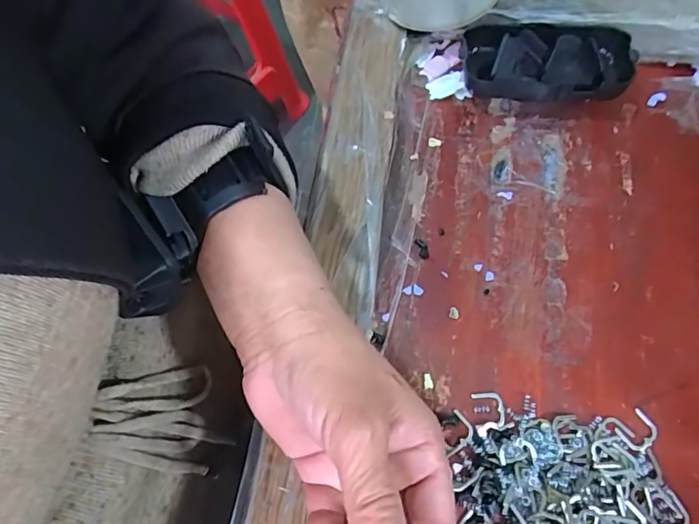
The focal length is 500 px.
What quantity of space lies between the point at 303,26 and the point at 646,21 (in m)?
0.652

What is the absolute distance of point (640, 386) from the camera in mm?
258

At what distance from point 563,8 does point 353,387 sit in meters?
0.302

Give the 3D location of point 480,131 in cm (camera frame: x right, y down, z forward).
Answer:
(8.9, -8.8, 33.3)

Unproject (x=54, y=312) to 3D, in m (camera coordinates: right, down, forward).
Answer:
(-0.086, 0.015, 0.150)

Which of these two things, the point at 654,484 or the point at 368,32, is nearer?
the point at 654,484

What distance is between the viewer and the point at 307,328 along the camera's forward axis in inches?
7.58

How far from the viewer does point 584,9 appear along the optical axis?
33.0 centimetres

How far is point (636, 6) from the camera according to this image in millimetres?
331

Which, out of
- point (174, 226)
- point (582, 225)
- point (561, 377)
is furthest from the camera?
point (582, 225)

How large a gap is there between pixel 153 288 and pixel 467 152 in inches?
8.30

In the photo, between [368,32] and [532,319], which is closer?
[532,319]

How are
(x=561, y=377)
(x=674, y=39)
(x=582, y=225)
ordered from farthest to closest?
(x=674, y=39) → (x=582, y=225) → (x=561, y=377)

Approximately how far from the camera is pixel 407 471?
0.191 m

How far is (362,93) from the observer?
329mm

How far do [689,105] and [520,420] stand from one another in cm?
25.3

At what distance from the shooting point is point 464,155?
0.324 m

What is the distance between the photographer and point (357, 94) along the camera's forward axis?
32.9cm

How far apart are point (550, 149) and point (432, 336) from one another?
15.4 cm

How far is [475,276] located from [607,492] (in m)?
0.131

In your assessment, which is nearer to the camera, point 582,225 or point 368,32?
point 582,225

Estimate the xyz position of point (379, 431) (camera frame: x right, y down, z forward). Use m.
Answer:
(0.011, 0.060, 0.171)

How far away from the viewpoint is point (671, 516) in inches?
9.09
